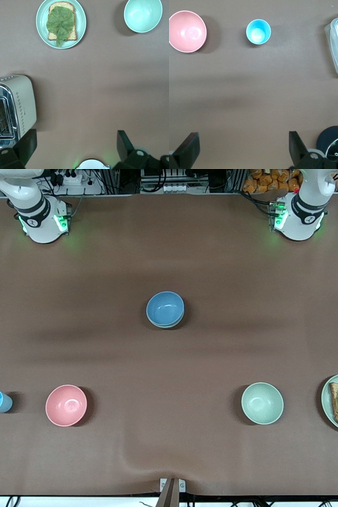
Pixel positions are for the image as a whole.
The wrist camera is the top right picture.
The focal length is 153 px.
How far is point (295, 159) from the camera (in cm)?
12.2
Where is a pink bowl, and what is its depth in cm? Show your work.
Pixel: (186, 31)
Opposite edges: (186, 10), (186, 52)
Apparent size = 52 - 10 = 42 px
True size ≈ 13.7 cm
Distance from the camera = focal length * true size / apparent size = 153 * 13.7 / 42 = 49.9 cm
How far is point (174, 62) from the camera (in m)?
0.562
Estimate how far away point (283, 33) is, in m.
0.547
